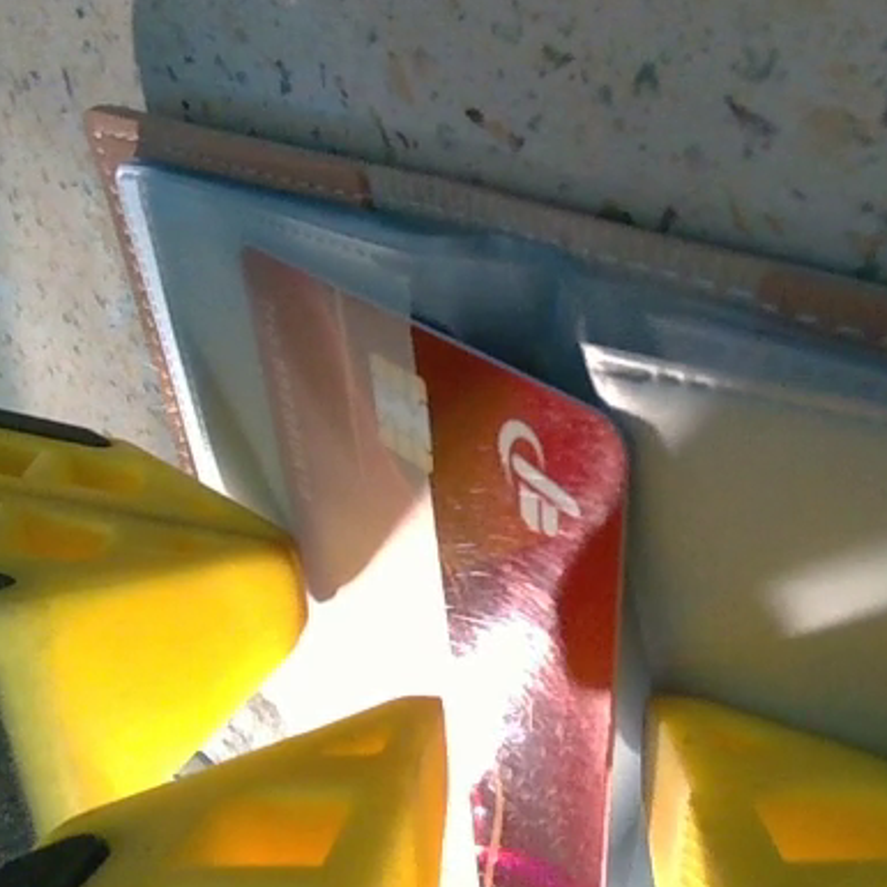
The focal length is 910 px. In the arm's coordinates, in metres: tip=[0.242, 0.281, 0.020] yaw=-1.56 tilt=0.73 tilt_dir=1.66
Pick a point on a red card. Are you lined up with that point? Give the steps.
Red card: pixel (510, 512)
Going straight down, the gripper lands at: (558, 729)
Gap right in the picture ≈ -0.006 m
Gap up in the picture ≈ 0.026 m
Picture right, in the arm's axes = (cos(yaw), sin(yaw)) = (cos(-1.56), sin(-1.56)) = (0.011, -1.000)
Picture up, in the arm's axes = (-sin(yaw), cos(yaw)) = (1.000, 0.011)
Move = gap right × picture right + gap up × picture up = -0.006 × (0.011, -1.000) + 0.026 × (1.000, 0.011) = (0.026, 0.006) m
New position = tip + move = (0.242, 0.281) + (0.026, 0.006) = (0.268, 0.287) m
Length of the move = √(0.026² + 0.006²) = 0.027 m
Lined up (within 0.02 m)? 0.027 ≥ 0.02, so no
